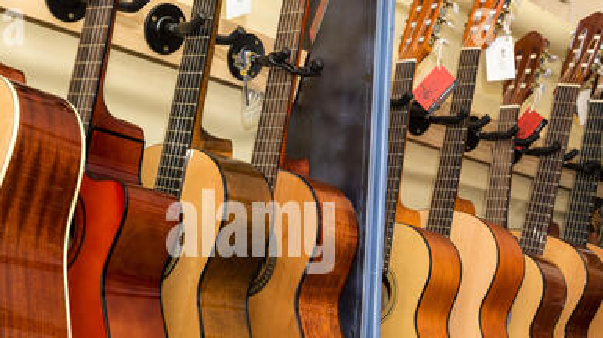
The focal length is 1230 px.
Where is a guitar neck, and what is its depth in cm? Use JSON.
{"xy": [397, 149], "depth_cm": 228.0}
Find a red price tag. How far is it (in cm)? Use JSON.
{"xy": [434, 89], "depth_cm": 230.8}
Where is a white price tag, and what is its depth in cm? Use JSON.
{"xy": [500, 60], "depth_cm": 248.0}
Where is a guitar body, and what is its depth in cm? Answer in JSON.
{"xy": [116, 312], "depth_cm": 178.5}
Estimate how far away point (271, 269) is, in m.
1.97
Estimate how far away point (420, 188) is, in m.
2.69
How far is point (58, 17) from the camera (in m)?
2.07
